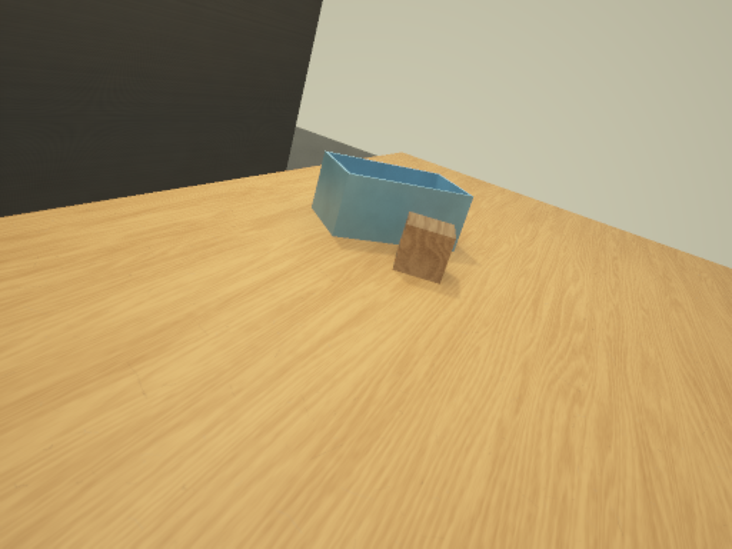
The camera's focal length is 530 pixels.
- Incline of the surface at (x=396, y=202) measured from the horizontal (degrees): 90°
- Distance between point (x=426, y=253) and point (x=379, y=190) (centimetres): 8.7 centimeters
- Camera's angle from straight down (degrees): 68°
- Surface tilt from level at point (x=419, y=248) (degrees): 90°
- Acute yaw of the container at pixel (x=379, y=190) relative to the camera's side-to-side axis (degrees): 21°
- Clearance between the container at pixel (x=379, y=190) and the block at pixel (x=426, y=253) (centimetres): 2.6 centimeters
